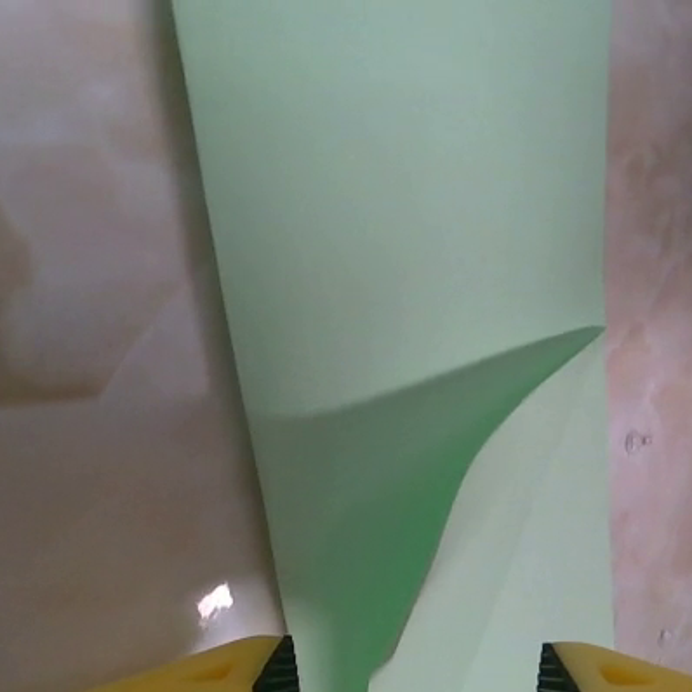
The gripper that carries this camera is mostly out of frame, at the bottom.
### Tell me how much farther the gripper must advance to line up with the paper at (390, 261). Give it in centimeters. Format: JSON
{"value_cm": 4.5}

### What left-right shift would put the TCP in line with the paper at (390, 261)? Give it in centimeters. Format: JSON Count left as positive.
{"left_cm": 0.5}

### Up or down in my own frame, to aim at the paper at (390, 261)? Format: JSON
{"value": "up"}

